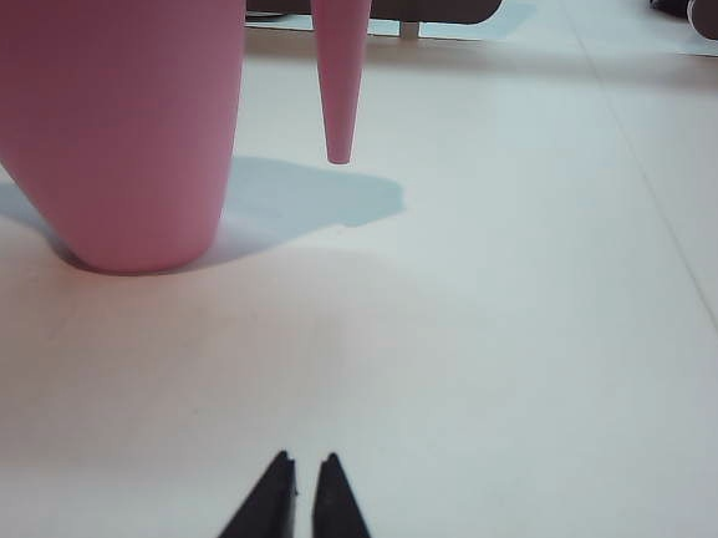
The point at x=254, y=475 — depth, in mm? 230 millimeters.
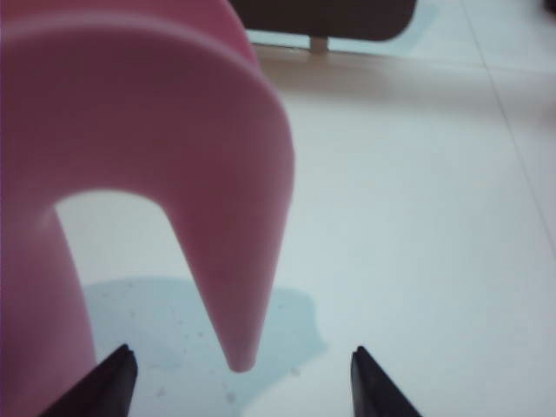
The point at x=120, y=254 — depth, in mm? 284 millimeters.
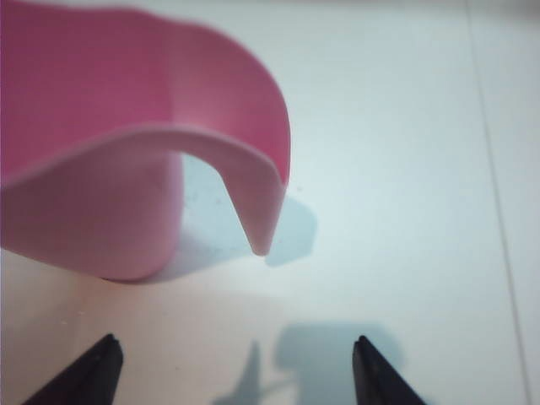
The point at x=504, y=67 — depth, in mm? 437 millimeters.
